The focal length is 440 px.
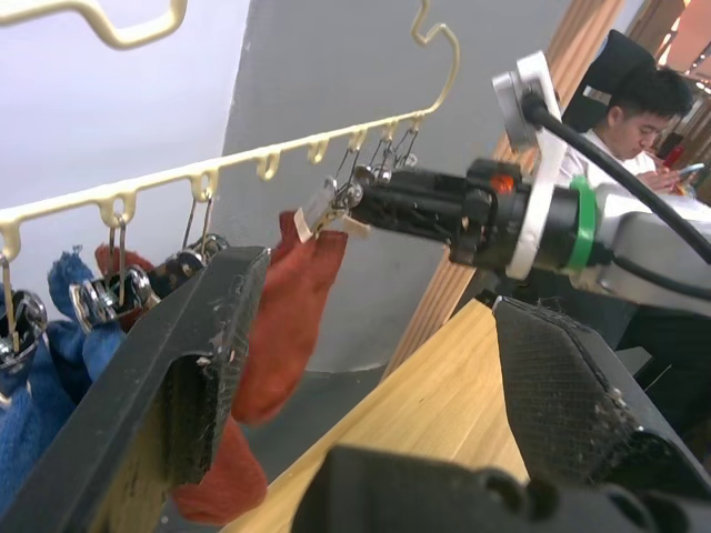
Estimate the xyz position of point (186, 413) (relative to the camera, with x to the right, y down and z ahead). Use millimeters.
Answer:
(-25, 22, 64)

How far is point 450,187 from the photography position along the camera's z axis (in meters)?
0.231

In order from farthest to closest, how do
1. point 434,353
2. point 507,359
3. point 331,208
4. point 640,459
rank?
point 434,353 > point 331,208 > point 507,359 > point 640,459

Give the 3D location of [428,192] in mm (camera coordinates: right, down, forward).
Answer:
(39, -39, 230)

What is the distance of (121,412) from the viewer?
0.054 m

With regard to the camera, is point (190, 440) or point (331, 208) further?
point (331, 208)

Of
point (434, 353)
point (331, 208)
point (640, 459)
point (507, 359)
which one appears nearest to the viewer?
point (640, 459)

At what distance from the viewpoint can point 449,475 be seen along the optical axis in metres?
0.043

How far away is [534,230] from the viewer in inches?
9.00

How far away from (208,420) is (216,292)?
0.020m

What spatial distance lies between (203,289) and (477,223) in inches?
7.12

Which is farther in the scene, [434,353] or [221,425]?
[434,353]

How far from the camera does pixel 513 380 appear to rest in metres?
0.092

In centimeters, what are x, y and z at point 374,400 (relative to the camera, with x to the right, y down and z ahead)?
(2.4, 15.5, 51.1)

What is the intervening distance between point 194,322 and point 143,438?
18mm

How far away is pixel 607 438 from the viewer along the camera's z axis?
0.208 feet

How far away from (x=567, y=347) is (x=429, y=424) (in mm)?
447

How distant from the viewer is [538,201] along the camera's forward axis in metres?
0.227

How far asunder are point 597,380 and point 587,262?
0.187 m

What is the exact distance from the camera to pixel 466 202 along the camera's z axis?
8.87 inches

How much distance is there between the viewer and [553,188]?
0.234 m

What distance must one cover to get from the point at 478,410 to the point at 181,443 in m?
0.506

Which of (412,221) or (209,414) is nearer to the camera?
(209,414)
